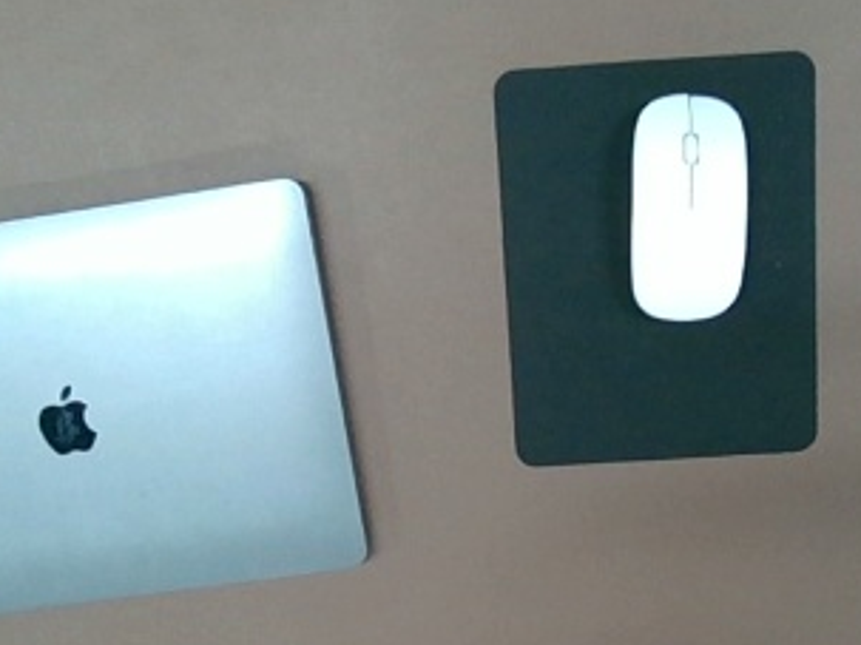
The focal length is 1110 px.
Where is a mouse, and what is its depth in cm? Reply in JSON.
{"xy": [691, 166], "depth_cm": 55.0}
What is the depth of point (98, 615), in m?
0.633
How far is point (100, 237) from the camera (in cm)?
58.0
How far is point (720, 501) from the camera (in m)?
0.613
